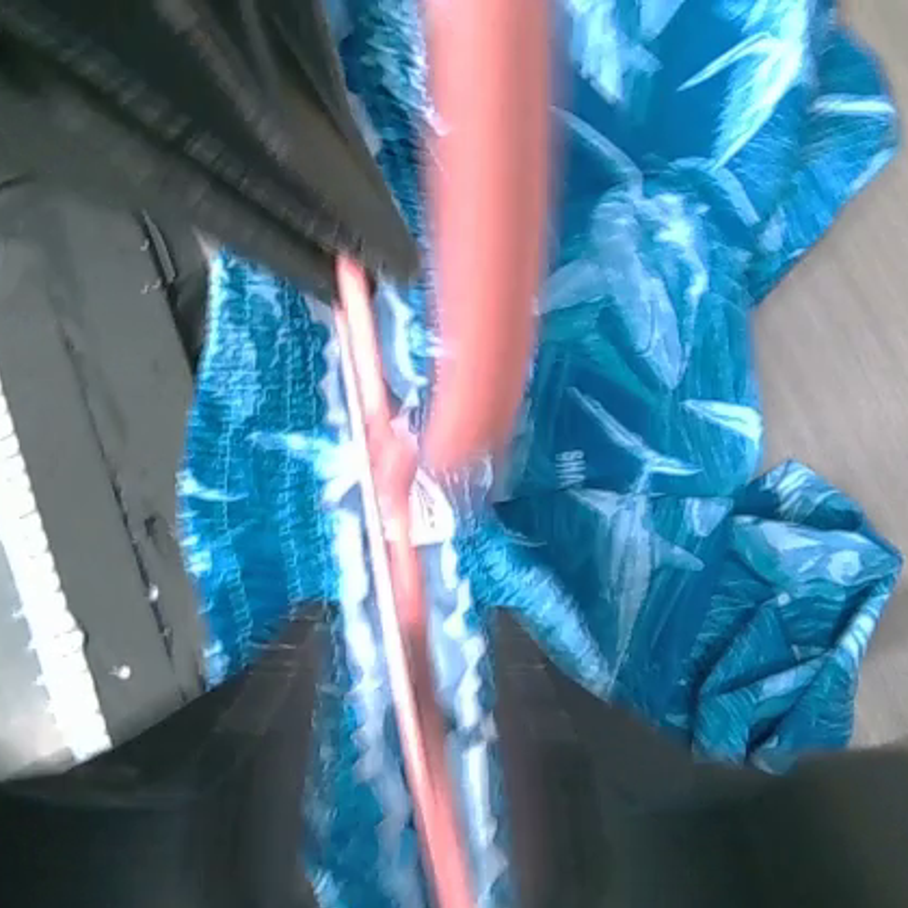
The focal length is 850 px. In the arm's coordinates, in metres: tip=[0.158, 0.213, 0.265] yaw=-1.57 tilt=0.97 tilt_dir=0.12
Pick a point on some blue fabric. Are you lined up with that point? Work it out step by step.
Blue fabric: pixel (712, 595)
Spot straight below the gripper: (505, 600)
Gap right in the picture ~ 0.088 m
Gap up in the picture ~ 0.004 m
Picture right, in the arm's axes = (cos(yaw), sin(yaw)) = (cos(-1.57), sin(-1.57)) = (0.001, -1.000)
Picture up, in the arm's axes = (-sin(yaw), cos(yaw)) = (1.000, 0.001)
Move = gap right * picture right + gap up * picture up = 0.088 * (0.001, -1.000) + 0.004 * (1.000, 0.001) = (0.004, -0.088) m
Goal = tip + move = (0.158, 0.213) + (0.004, -0.088) = (0.162, 0.125) m
Length of the move = sqrt(0.004**2 + (-0.088)**2) = 0.088 m
Lined up (within 0.02 m)? 0.088 >= 0.02, so no
